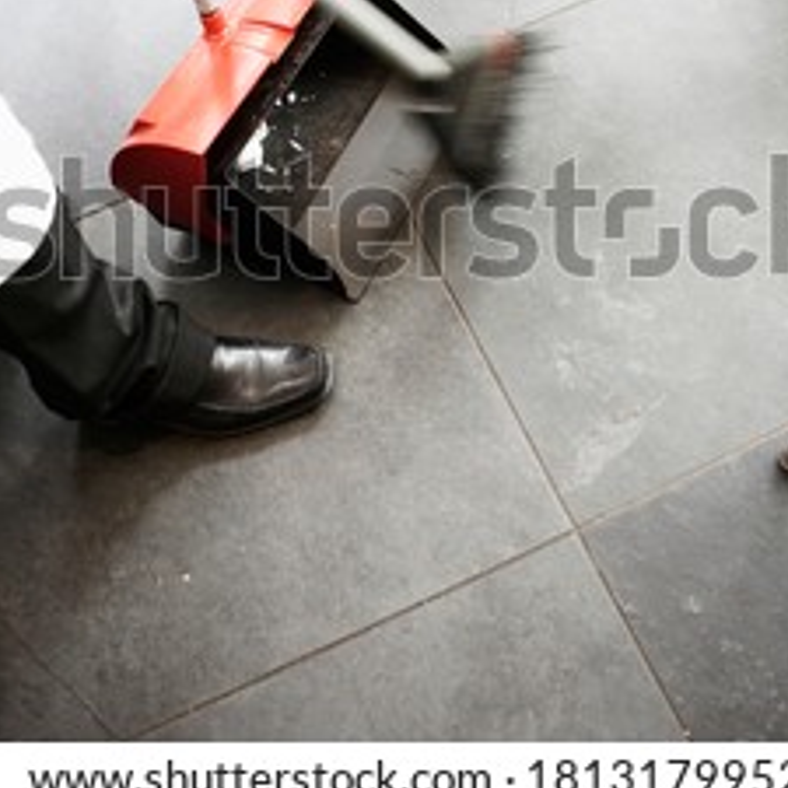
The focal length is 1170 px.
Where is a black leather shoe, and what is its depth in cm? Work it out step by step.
Pixel: (257, 386)
Endpoints: (169, 422), (327, 362)
Size in the image = √((327 − 169)² + (422 − 362)²) = 169 px
Physical size ≈ 17.1 cm
Depth = focal length × physical size / size in the image = 1170 × 17.1 / 169 = 118.4 cm
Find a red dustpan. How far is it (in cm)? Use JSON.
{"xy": [215, 96], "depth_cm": 116.2}
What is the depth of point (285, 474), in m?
1.18
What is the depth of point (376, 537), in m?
1.13
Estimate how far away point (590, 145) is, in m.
1.35
